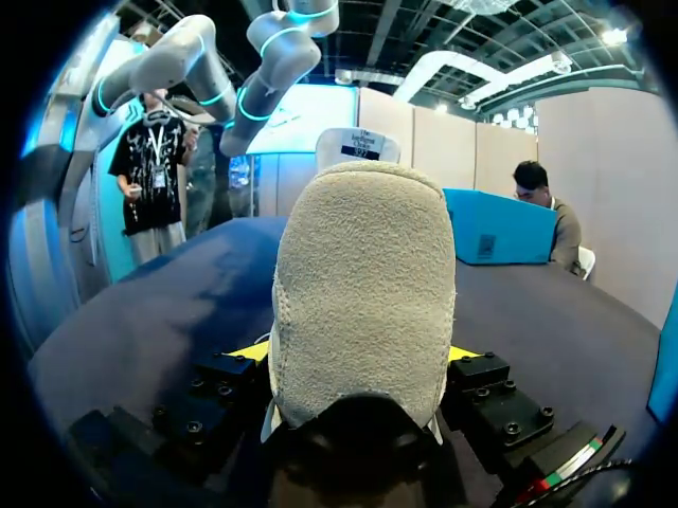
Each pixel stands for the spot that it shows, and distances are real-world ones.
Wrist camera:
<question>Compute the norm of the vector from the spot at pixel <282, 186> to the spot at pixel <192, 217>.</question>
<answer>Around 1.08 m, point to point.</answer>
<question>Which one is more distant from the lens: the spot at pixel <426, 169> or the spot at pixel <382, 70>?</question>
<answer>the spot at pixel <382, 70></answer>
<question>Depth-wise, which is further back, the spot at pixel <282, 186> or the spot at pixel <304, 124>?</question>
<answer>Farther: the spot at pixel <282, 186></answer>
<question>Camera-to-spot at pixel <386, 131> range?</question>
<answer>I'd estimate 1.82 m.</answer>
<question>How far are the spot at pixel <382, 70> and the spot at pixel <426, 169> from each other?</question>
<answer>It's about 3.61 m.</answer>
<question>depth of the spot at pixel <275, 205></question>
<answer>About 2.00 m from the camera.</answer>
